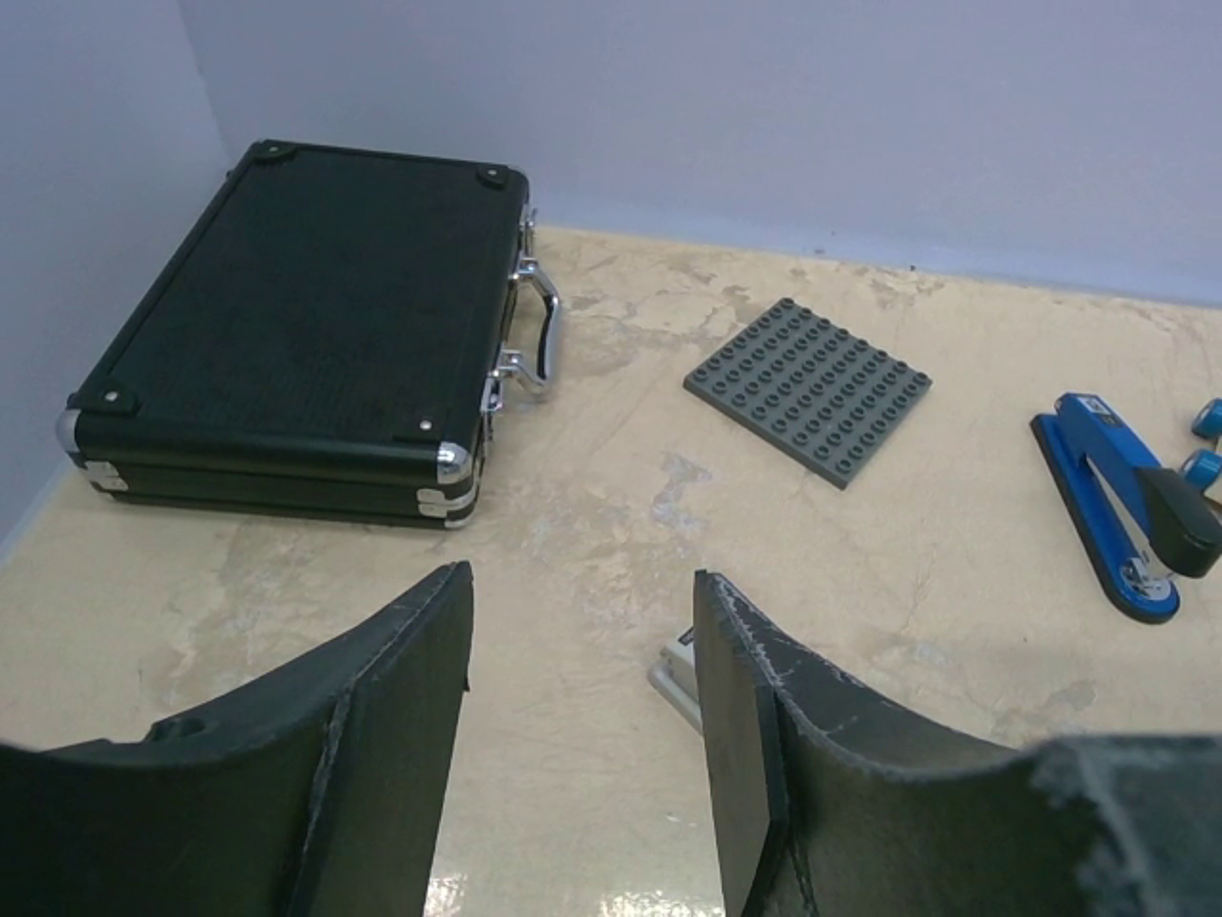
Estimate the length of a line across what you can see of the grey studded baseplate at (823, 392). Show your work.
Actual size: about 12.4 cm
Endpoints: (737, 337), (888, 434)
Size in the image = sqrt((888 - 737)^2 + (434 - 337)^2) = 179 px
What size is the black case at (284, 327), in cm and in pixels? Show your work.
Actual size: about 24.2 cm
Endpoints: (134, 315), (555, 350)
Size in the image = sqrt((555 - 134)^2 + (350 - 315)^2) = 422 px
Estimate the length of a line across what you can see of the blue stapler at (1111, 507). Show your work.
Actual size: about 6.1 cm
Endpoints: (1080, 539), (1157, 462)
Size in the image = sqrt((1157 - 1080)^2 + (539 - 462)^2) = 109 px
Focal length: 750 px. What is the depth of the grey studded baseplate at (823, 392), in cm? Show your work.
Distance from the camera = focal length * actual size / size in the image = 750 * 12.4 / 179 = 52.0 cm
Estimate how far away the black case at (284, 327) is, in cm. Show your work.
Distance from the camera = focal length * actual size / size in the image = 750 * 24.2 / 422 = 43.0 cm
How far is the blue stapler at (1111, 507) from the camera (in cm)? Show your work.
Distance from the camera = focal length * actual size / size in the image = 750 * 6.1 / 109 = 42.0 cm
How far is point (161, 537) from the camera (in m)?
0.394
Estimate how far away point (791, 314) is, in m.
0.554
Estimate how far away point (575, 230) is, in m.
0.614
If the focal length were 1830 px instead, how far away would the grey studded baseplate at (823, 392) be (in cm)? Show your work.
Distance from the camera = focal length * actual size / size in the image = 1830 * 12.4 / 179 = 126.8 cm
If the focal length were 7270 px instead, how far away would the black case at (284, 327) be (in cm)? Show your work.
Distance from the camera = focal length * actual size / size in the image = 7270 * 24.2 / 422 = 416.9 cm
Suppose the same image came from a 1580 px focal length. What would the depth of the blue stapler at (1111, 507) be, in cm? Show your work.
Distance from the camera = focal length * actual size / size in the image = 1580 * 6.1 / 109 = 88.4 cm
